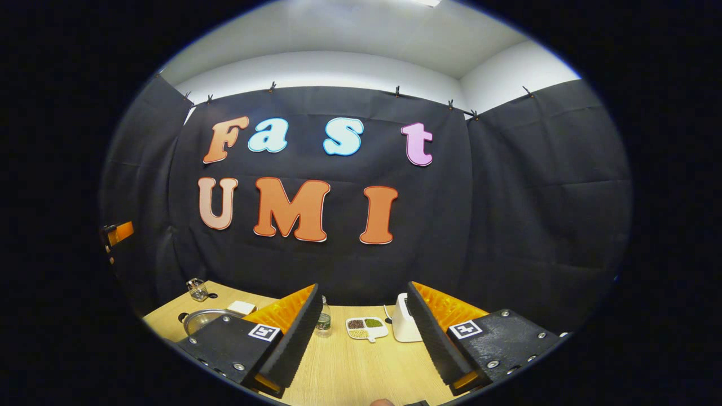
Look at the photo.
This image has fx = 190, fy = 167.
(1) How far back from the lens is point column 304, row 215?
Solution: about 0.784 m
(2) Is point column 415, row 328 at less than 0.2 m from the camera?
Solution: no
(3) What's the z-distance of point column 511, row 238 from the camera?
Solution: about 0.626 m
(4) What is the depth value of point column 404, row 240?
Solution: about 0.863 m
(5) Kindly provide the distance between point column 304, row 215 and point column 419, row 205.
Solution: about 0.556 m
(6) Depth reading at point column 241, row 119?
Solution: about 0.775 m
